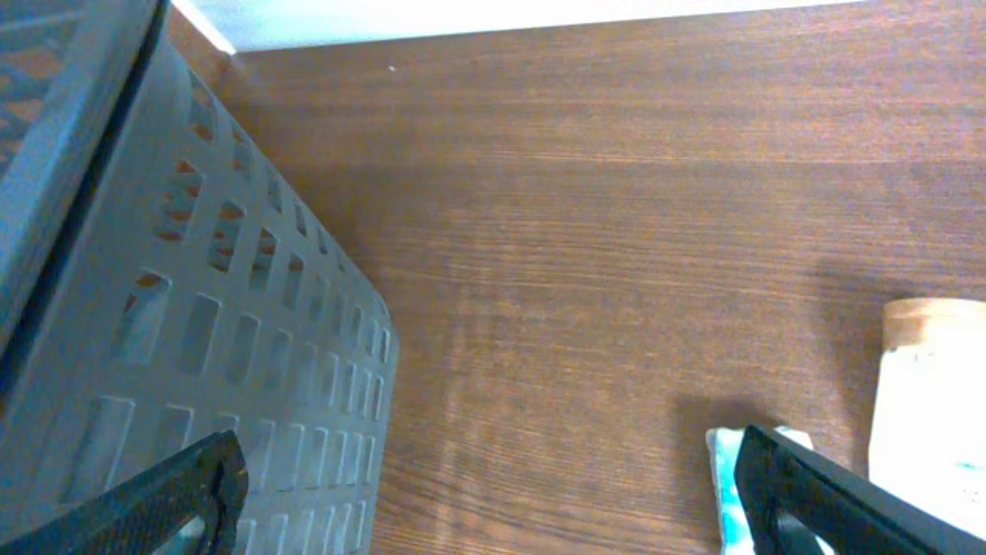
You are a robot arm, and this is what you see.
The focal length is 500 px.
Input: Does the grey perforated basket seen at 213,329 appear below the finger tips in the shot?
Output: no
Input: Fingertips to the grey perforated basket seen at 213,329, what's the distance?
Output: 0.118 m
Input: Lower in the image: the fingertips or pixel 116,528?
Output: pixel 116,528
